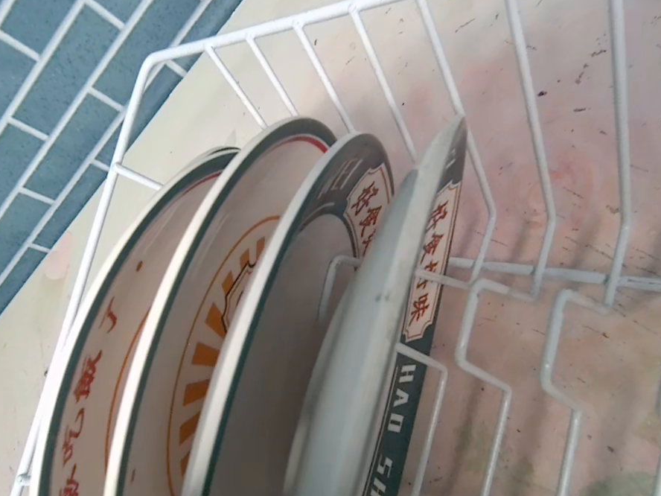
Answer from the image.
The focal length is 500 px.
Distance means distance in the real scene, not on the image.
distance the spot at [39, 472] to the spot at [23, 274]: 526 mm
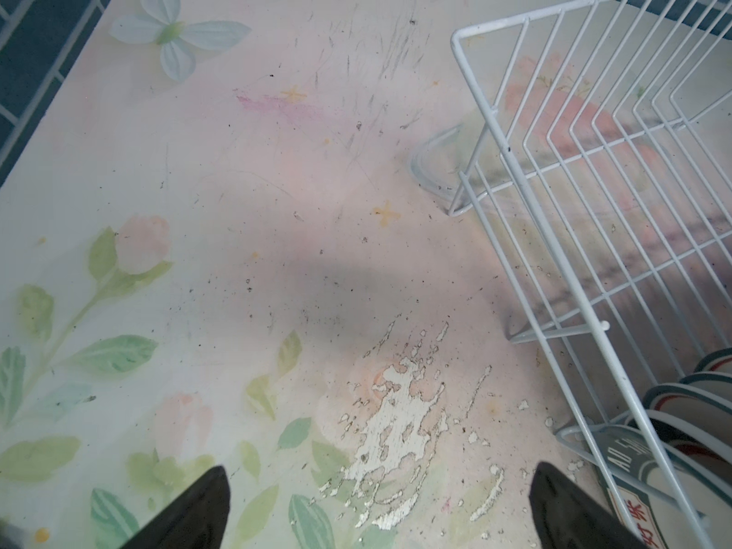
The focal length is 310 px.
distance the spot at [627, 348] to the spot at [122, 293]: 408 mm
